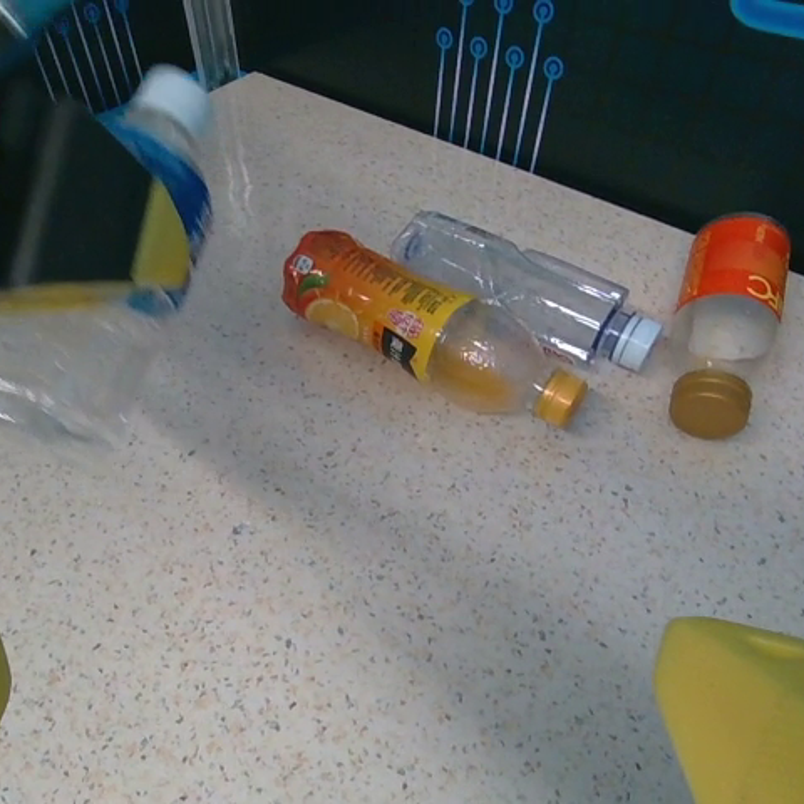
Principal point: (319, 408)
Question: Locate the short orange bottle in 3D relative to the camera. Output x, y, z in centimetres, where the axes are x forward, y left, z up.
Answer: (38.7, -24.6, 7.3)

